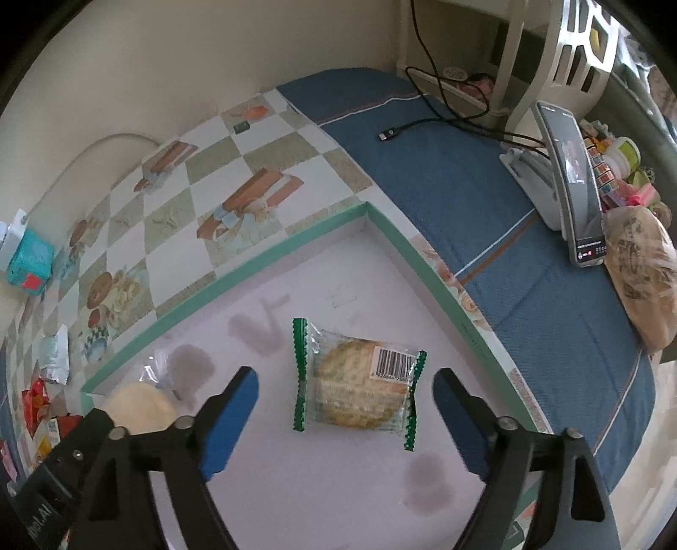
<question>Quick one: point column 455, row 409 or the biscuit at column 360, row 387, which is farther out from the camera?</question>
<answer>The biscuit at column 360, row 387 is farther.</answer>
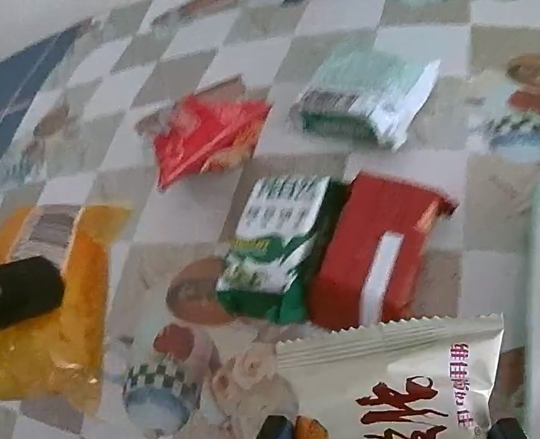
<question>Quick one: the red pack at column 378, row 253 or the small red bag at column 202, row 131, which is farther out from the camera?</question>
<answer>The small red bag is farther.</answer>
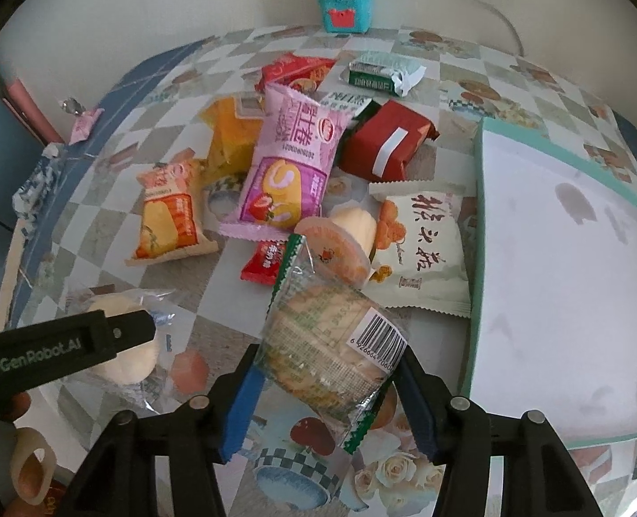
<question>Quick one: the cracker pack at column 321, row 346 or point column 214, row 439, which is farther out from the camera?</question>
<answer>The cracker pack at column 321, row 346 is farther.</answer>
